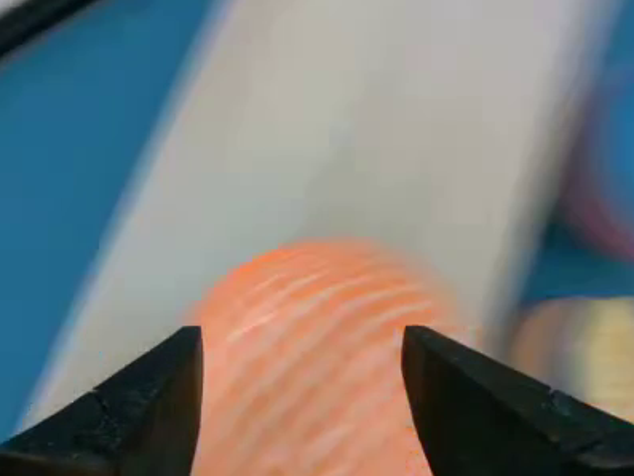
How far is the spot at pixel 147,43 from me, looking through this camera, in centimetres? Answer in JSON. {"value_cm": 41.7}
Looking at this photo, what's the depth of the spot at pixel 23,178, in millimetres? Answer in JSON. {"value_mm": 364}
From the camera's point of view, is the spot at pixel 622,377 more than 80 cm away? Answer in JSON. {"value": false}
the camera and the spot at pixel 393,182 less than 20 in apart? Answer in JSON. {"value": true}
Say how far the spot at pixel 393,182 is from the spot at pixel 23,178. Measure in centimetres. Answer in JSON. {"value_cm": 27.2}
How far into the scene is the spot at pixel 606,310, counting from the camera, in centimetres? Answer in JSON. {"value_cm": 33.5}
